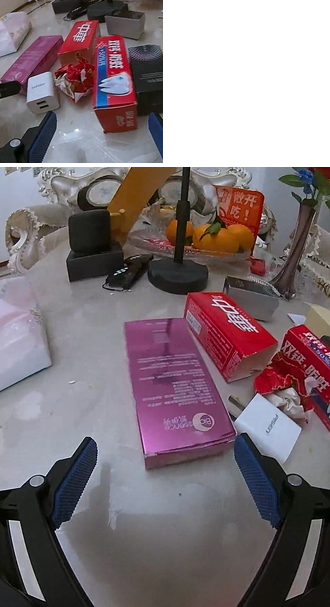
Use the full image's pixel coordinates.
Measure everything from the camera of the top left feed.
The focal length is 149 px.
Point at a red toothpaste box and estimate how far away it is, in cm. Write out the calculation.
Pixel: (115, 81)
Edge pixels: (94, 87), (132, 81)
Size in pixels = √((132 - 94)² + (87 - 81)²) = 38 px
Physical size ≈ 3.4 cm
Depth = focal length · physical size / size in pixels = 149 · 3.4 / 38 = 13.3 cm
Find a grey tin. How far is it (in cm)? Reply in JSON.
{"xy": [125, 23], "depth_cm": 25.0}
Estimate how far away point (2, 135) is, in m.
0.152
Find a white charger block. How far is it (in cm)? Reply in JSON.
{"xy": [41, 91], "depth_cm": 16.4}
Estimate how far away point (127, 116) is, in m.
0.123
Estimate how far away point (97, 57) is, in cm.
15.9
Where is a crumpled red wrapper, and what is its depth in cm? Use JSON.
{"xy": [76, 79], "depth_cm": 17.1}
